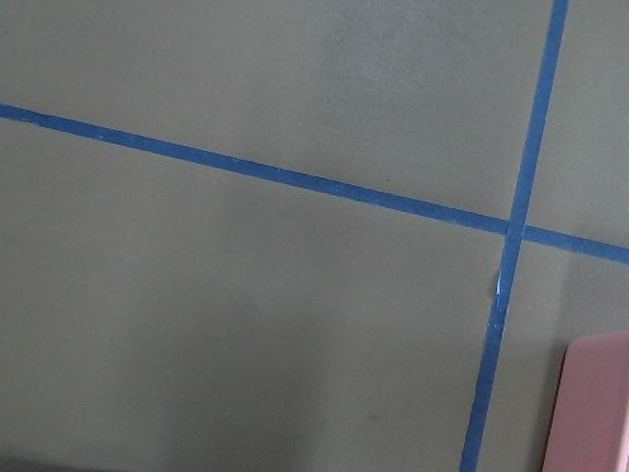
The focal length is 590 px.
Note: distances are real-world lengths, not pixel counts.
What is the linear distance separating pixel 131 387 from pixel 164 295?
0.063 m

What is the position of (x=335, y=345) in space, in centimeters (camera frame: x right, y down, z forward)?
(1.3, 7.1, 38.1)

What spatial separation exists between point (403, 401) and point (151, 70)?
11.07 inches

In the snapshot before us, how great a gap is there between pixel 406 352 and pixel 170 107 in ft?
0.752

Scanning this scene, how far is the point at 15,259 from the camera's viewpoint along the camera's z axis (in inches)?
15.26

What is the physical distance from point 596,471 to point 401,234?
0.557ft

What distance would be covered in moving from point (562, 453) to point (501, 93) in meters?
0.229

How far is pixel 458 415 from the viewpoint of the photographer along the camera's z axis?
375mm

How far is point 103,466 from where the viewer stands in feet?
1.219

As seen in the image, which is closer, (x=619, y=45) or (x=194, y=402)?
(x=194, y=402)

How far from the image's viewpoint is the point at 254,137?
399 mm

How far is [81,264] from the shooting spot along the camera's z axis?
38.7 cm

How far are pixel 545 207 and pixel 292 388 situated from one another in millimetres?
203

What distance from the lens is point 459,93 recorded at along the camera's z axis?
0.403 m

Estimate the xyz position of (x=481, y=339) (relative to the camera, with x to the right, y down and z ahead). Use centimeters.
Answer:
(10.6, 6.6, 38.2)

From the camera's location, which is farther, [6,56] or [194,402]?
[6,56]

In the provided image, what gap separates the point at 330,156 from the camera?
15.65 inches

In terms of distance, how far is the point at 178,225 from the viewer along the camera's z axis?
0.391 meters

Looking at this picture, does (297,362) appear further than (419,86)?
No

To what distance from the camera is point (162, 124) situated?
0.401 metres

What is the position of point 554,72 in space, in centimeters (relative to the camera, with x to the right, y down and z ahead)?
(16.3, -11.1, 40.6)
